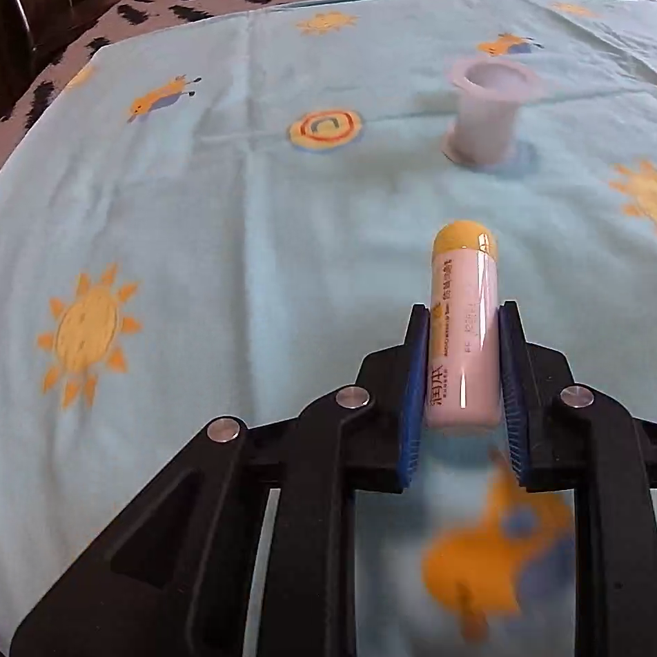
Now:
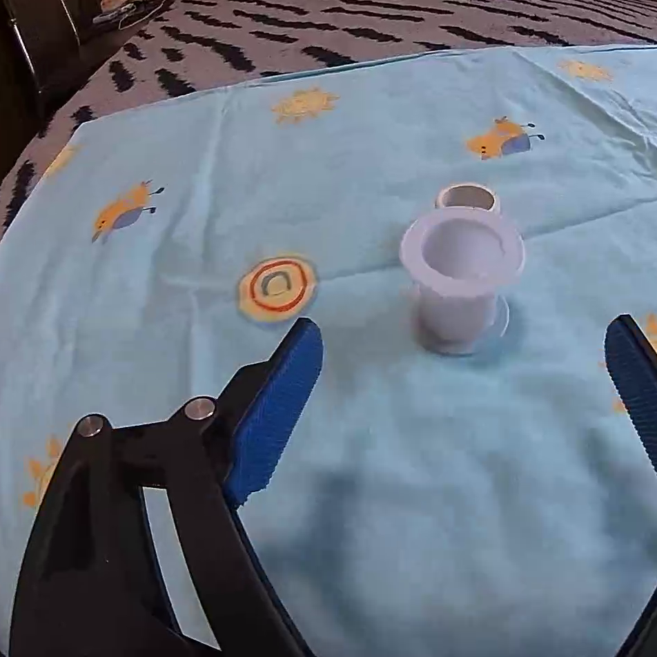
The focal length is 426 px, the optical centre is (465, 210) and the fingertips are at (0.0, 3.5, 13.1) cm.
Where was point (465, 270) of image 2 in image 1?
[500, 88]
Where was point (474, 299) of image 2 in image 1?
[510, 104]
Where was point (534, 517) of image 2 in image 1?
[572, 284]
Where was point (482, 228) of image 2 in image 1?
[508, 69]
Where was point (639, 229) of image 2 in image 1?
[627, 107]
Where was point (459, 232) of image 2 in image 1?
[491, 69]
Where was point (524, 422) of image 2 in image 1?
[551, 215]
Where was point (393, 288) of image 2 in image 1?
[429, 129]
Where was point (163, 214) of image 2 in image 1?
[203, 96]
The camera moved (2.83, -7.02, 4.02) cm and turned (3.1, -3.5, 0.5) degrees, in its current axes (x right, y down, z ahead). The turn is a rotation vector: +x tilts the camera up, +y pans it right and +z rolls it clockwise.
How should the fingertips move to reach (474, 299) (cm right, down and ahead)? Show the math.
Same point in image 1: (510, 104)
Lens distortion: small
Without the rotation = (510, 104) rotated by (-3.1, 3.5, -0.5) degrees = (535, 127)
Disparity in y = 127 − 299 = -172 px
Pixels from centre = 127 − 210 = -83 px
Depth = (focal length × move down − pixels from centre × move ahead) ÷ disparity = (426 × (-7.02) − (-83) × 4.02) ÷ (-172) = (-2990.52 − (-333.66)) ÷ (-172) = -2656.86 ÷ (-172) = 15.4 cm
Right of the camera = (x − centre x) × depth ÷ focal length = (474 − 465) × 15.4 ÷ 426 = 0.3 cm
Down from the camera = (y − centre y) × depth ÷ focal length = (299 − 210) × 15.4 ÷ 426 = 3.2 cm
Offset = (right, down, depth) − fingertips = (0.3, 3.2, 15.4) − (0.0, 3.5, 13.1) = (0.3, -0.3, 2.3) cm
Is that point where the fingertips would close? no
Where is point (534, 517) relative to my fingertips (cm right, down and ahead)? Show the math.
Same point in image 1: (572, 284)
Lens distortion: too large to triangulate
Depth by eye ≈ 11.9 cm
Right of the camera ≈ 2.4 cm
Down from the camera ≈ 10.7 cm
Offset = (right, down, depth) − fingertips = (2.4, 10.7, 11.9) − (0.0, 3.5, 13.1) = (2.4, 7.2, -1.2) cm
Is that point where the fingertips would close? no
